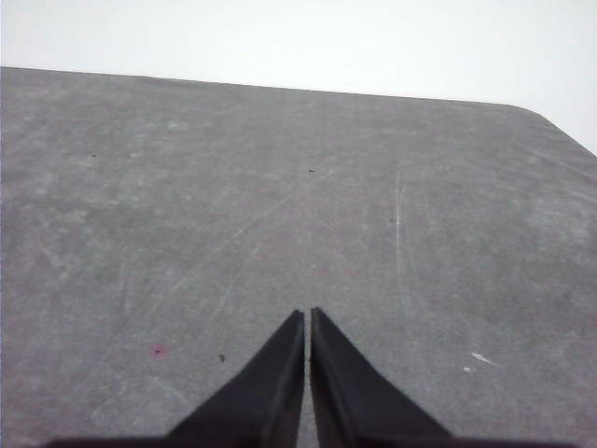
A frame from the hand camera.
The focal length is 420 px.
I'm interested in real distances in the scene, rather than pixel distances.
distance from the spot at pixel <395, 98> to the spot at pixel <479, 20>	16.1 cm
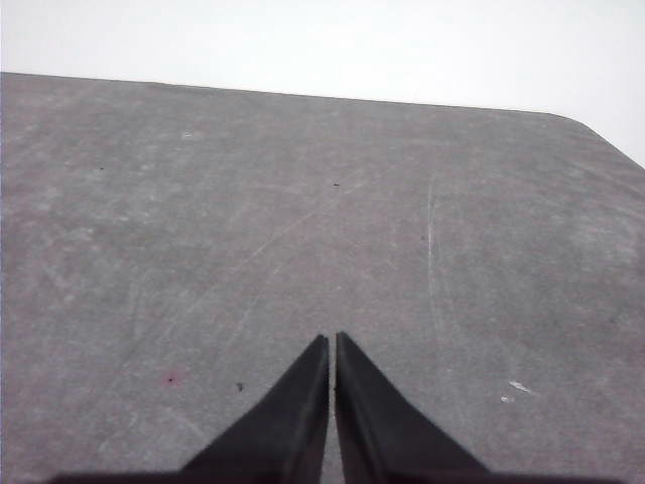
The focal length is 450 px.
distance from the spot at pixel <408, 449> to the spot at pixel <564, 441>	20.7 cm
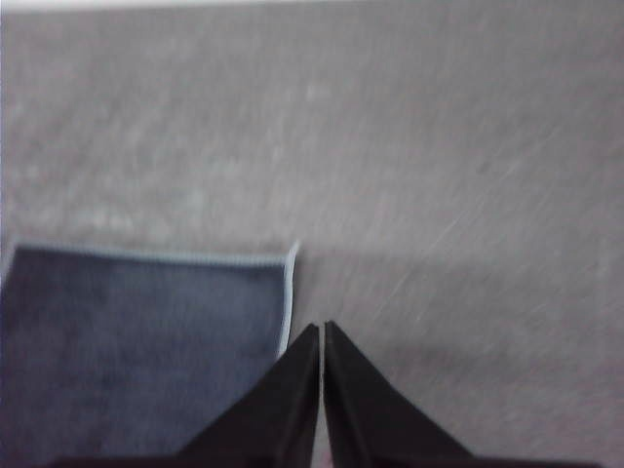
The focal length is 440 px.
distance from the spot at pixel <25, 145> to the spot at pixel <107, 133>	9.3 cm
